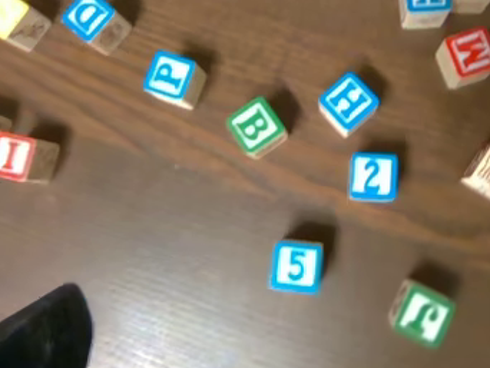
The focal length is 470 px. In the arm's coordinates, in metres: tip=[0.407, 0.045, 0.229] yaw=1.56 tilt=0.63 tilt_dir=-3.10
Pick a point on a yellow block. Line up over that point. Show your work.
Yellow block: at (2, 12)
Going straight down, the gripper lands at: (323, 259)
Offset right in the picture ≈ -0.234 m
Offset up in the picture ≈ 0.171 m
Picture right, in the arm's axes = (cos(yaw), sin(yaw)) = (cos(1.56), sin(1.56)) = (0.011, 1.000)
Picture up, in the arm's axes = (-sin(yaw), cos(yaw)) = (-1.000, 0.011)
Move = offset right × picture right + offset up × picture up = -0.234 × (0.011, 1.000) + 0.171 × (-1.000, 0.011) = (-0.174, -0.232) m
Goal = tip + move = (0.407, 0.045) + (-0.174, -0.232) = (0.233, -0.187) m
Distance to move = √((-0.174)² + (-0.232)²) = 0.290 m
Lined up to begin with (within 0.02 m)? 0.290 ≥ 0.02, so no
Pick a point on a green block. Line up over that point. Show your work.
Green block: at (421, 312)
Going straight down, the gripper lands at: (323, 259)
Offset right in the picture ≈ 0.062 m
Offset up in the picture ≈ -0.032 m
Picture right, in the arm's axes = (cos(yaw), sin(yaw)) = (cos(1.56), sin(1.56)) = (0.011, 1.000)
Picture up, in the arm's axes = (-sin(yaw), cos(yaw)) = (-1.000, 0.011)
Move = offset right × picture right + offset up × picture up = 0.062 × (0.011, 1.000) + (-0.032) × (-1.000, 0.011) = (0.033, 0.062) m
Goal = tip + move = (0.407, 0.045) + (0.033, 0.062) = (0.440, 0.107) m
Distance to move = √(0.033² + 0.062²) = 0.070 m
Lined up to begin with (within 0.02 m)? 0.070 ≥ 0.02, so no
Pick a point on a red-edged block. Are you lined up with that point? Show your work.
Red-edged block: at (466, 55)
Going straight down, the gripper lands at: (323, 259)
Offset right in the picture ≈ 0.097 m
Offset up in the picture ≈ 0.135 m
Picture right, in the arm's axes = (cos(yaw), sin(yaw)) = (cos(1.56), sin(1.56)) = (0.011, 1.000)
Picture up, in the arm's axes = (-sin(yaw), cos(yaw)) = (-1.000, 0.011)
Move = offset right × picture right + offset up × picture up = 0.097 × (0.011, 1.000) + 0.135 × (-1.000, 0.011) = (-0.134, 0.098) m
Goal = tip + move = (0.407, 0.045) + (-0.134, 0.098) = (0.273, 0.143) m
Distance to move = √((-0.134)² + 0.098²) = 0.166 m
Lined up (within 0.02 m)? 0.166 ≥ 0.02, so no
